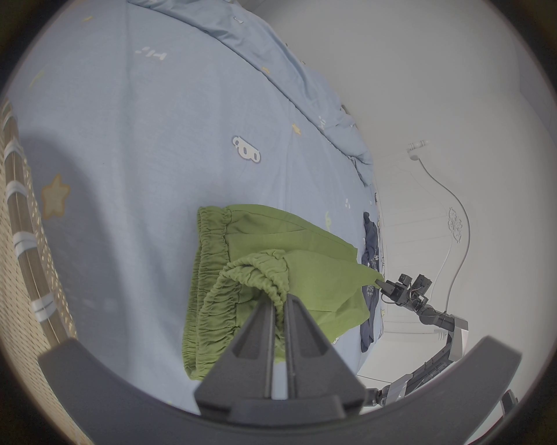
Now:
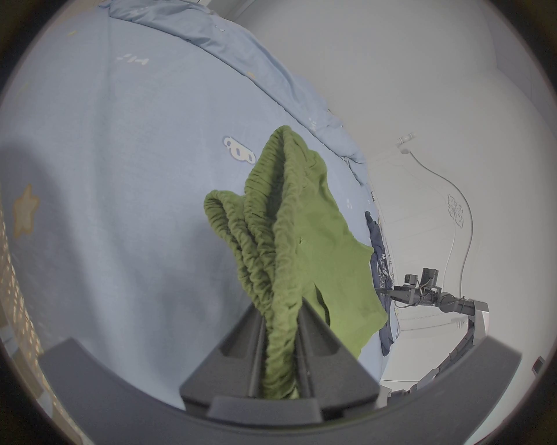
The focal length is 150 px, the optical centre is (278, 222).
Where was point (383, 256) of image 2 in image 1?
[376, 257]
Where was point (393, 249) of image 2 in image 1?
[388, 251]
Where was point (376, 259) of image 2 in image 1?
[367, 259]
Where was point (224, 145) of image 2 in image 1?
[232, 144]
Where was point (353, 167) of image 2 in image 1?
[359, 166]
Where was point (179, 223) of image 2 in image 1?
[192, 213]
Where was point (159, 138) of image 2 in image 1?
[177, 137]
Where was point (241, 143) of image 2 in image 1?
[248, 142]
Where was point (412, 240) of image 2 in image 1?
[408, 246]
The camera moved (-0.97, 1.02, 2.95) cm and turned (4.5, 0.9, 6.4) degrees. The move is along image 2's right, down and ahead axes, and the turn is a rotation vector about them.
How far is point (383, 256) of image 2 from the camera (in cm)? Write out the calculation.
In image 1: (376, 257)
Lens distortion: too large to triangulate
Depth ~ 68.0 cm
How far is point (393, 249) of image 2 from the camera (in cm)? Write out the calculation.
In image 1: (388, 251)
Lens distortion: too large to triangulate
Depth ~ 86.5 cm
